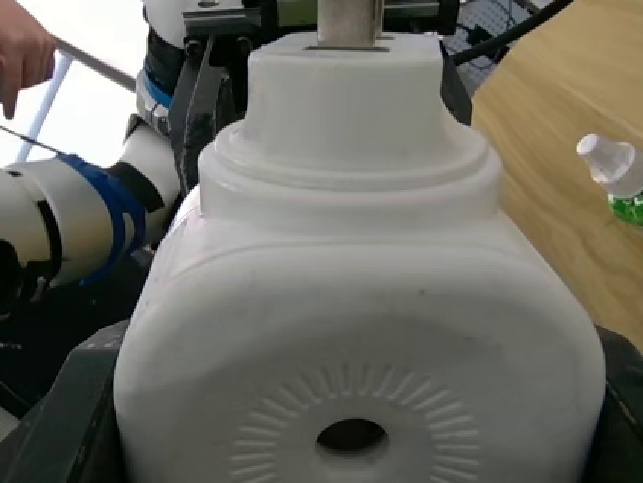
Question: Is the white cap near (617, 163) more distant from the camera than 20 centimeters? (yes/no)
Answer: yes

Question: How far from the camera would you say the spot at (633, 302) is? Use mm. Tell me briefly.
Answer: The spot at (633, 302) is at a depth of 378 millimeters.

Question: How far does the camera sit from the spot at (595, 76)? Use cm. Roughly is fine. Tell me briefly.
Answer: In camera coordinates, the spot at (595, 76) has a depth of 49 centimeters.

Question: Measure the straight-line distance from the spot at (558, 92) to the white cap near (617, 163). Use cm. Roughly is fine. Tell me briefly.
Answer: The estimated distance from the white cap near (617, 163) to the spot at (558, 92) is 20 centimeters.

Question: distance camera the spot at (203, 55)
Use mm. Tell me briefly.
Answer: From the lens, the spot at (203, 55) is about 172 millimeters away.

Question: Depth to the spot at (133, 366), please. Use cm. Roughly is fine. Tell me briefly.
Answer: Seen from the camera, the spot at (133, 366) lies at a depth of 6 centimeters.

